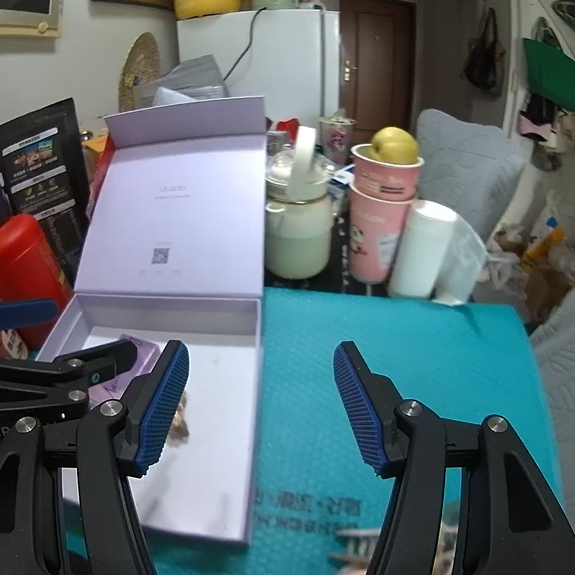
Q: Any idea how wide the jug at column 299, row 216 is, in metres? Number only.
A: 0.080
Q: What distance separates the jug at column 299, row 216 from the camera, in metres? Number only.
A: 0.354
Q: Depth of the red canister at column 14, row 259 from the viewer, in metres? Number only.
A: 0.256
